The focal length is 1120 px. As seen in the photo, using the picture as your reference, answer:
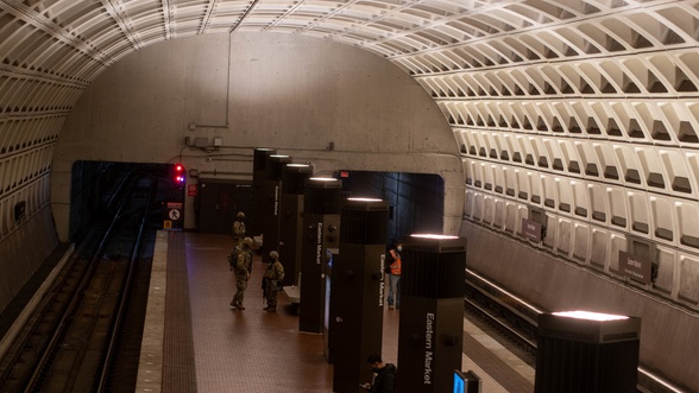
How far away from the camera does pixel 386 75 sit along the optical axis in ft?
127

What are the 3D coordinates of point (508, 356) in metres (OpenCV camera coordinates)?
(2.98, 3.01, 20.81)

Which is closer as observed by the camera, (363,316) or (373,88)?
(363,316)

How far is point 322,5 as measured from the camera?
2757 centimetres

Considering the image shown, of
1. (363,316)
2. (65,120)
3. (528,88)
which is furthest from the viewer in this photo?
(65,120)

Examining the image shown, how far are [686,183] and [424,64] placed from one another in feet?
50.1

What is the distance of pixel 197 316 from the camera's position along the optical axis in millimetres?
22593

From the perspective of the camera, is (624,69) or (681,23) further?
(624,69)

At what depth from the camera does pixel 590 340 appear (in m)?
8.27

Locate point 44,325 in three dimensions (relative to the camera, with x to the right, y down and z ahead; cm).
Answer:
(-742, 316, 2776)

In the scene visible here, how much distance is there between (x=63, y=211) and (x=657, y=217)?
72.6 ft

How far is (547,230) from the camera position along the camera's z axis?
29788 mm

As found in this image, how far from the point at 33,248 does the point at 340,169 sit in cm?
1096

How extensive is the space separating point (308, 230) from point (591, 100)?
696 cm

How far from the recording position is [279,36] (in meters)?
38.0

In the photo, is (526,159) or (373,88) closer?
(526,159)

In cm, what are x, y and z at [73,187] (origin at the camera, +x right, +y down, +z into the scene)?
(-963, -33, 3980)

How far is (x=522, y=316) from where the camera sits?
2917cm

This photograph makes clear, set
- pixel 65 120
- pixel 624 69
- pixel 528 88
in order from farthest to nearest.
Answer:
pixel 65 120
pixel 528 88
pixel 624 69

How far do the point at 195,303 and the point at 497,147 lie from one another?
13.2m

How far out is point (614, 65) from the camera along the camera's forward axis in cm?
2139

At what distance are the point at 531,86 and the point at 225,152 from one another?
1451 cm

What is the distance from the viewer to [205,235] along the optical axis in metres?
38.0
